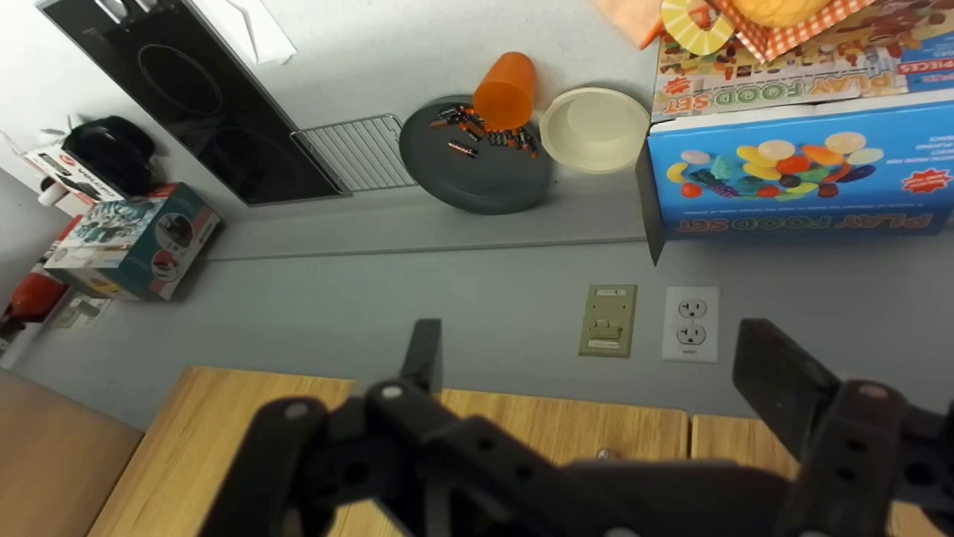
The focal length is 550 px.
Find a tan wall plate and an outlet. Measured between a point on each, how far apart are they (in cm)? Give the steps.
Tan wall plate: pixel (607, 321), depth ≈ 77.3 cm
Outlet: pixel (692, 325), depth ≈ 71.9 cm
Offset across the image ≈ 9.8 cm
Depth offset = 77.3 - 71.9 = 5.4 cm
Total distance = √(offset across the image² + depth offset²) = √(9.8² + 5.4²) = 11.2 cm
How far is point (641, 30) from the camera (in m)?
0.641
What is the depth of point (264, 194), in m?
1.189
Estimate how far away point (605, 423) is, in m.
0.331
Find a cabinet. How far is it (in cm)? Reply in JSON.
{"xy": [200, 441], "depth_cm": 46.8}
